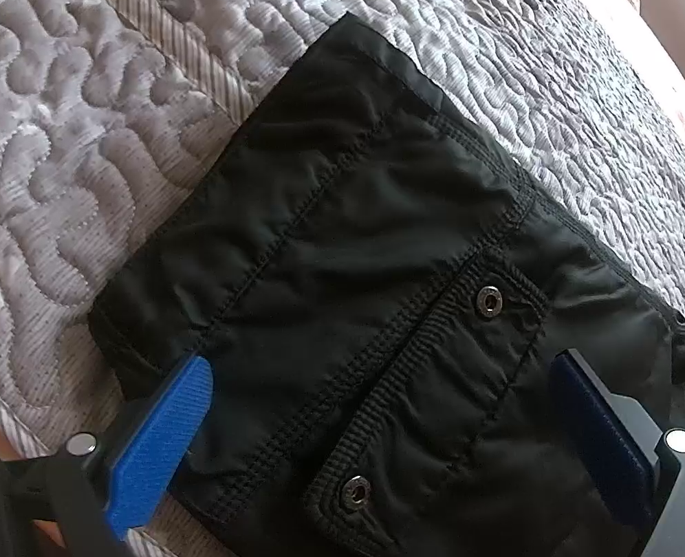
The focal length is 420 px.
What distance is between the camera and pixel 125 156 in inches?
5.56

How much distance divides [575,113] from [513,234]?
227 mm

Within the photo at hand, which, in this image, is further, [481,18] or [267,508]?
[481,18]

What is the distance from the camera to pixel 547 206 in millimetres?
172

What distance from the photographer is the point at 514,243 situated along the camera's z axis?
0.505 ft

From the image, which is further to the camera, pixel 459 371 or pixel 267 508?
pixel 459 371

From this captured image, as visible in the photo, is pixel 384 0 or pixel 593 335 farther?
pixel 384 0

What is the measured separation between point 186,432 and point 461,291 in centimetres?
10.0

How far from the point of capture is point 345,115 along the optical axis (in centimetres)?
14.0

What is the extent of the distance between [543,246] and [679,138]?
0.655 meters

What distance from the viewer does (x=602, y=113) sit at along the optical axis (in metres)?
0.336

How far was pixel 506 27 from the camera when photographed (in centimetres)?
28.5

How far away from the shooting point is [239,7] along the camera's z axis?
16.5cm

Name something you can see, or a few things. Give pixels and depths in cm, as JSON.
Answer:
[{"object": "grey quilted bedspread", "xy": [104, 5], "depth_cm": 14.4}]

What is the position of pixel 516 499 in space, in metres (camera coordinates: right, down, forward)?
(0.064, 0.088, 0.138)

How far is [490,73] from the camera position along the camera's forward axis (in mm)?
248

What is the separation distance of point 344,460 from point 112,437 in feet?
0.226

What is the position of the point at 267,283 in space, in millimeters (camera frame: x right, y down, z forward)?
(-23, 2, 126)
